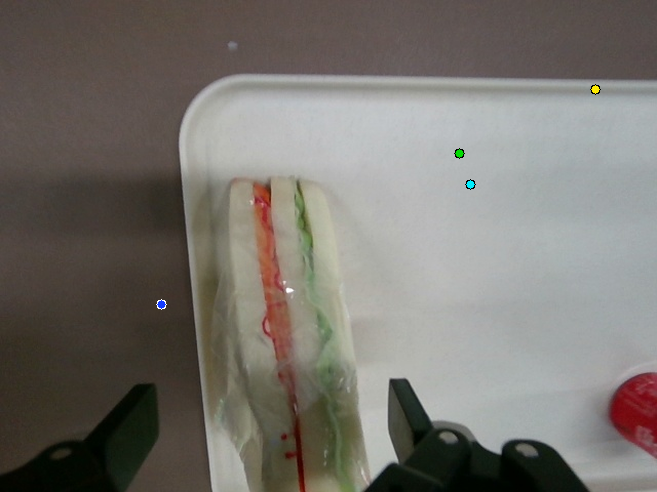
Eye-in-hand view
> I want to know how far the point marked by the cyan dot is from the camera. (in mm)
227 mm
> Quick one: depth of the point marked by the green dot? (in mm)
223 mm
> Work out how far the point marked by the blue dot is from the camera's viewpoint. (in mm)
228 mm
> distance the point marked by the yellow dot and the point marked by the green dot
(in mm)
83 mm
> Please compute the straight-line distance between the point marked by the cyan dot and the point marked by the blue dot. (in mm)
190 mm
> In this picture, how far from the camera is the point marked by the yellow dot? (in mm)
220 mm
